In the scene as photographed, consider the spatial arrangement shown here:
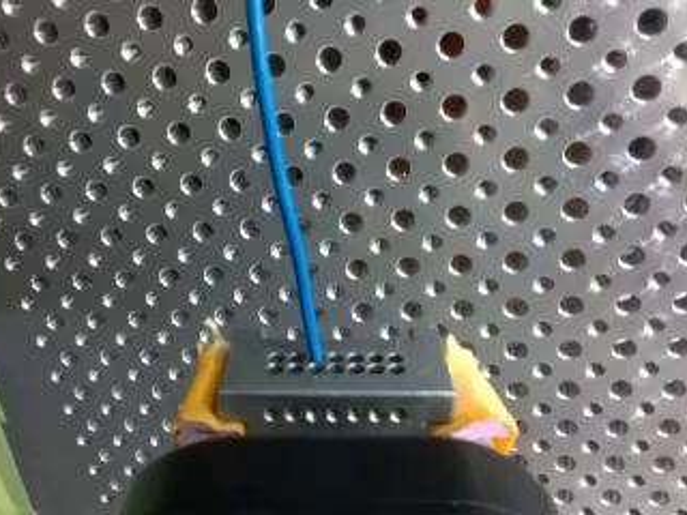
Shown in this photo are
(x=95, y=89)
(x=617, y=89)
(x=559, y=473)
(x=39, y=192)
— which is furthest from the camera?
(x=559, y=473)

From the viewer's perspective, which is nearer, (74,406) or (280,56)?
(280,56)

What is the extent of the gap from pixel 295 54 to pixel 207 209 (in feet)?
0.229

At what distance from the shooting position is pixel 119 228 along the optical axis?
0.863 feet

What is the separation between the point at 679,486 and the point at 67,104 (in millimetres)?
298

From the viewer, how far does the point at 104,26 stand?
230 mm

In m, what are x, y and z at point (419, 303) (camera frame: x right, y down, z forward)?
(0.031, 0.019, 0.260)

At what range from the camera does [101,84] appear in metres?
0.237

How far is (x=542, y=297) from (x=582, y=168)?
5.2 centimetres

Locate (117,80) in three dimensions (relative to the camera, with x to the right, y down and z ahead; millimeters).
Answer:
(-84, -66, 240)

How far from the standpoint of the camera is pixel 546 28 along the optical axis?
0.209m

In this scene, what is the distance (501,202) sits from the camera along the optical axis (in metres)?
0.236

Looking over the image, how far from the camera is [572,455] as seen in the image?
0.285 metres

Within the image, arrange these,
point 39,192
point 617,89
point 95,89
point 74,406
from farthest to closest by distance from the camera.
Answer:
point 74,406
point 39,192
point 95,89
point 617,89

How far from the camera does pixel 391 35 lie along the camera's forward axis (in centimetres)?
21.5

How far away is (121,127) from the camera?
24.3 cm

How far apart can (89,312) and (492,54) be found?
0.650ft

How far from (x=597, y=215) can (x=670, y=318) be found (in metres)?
0.052

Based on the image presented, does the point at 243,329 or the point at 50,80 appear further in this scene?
the point at 243,329

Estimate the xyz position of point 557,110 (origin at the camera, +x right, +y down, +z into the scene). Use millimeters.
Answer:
(71, -49, 219)

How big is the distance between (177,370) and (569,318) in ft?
0.570

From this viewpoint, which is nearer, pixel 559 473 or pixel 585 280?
pixel 585 280

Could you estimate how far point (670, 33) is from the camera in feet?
0.671
